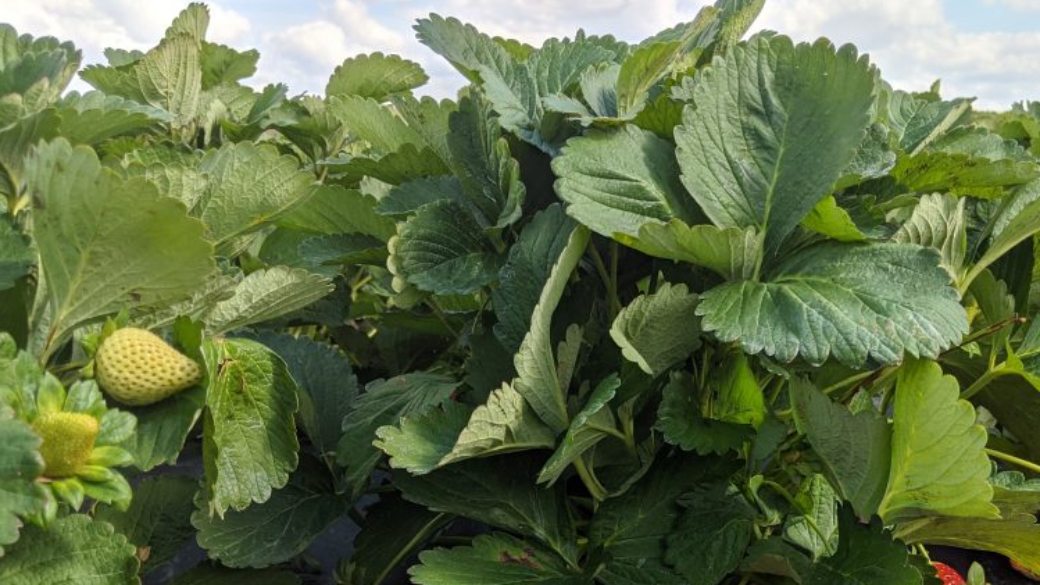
What's the real length of the green strawberry leaf @ 840,306, longest dimension (centimeters)? A rough figure will do. Number only.
9
How far away from the viewer does the green strawberry leaf @ 840,306 sit (centimeters)? A rough figure will do. Number only.
62
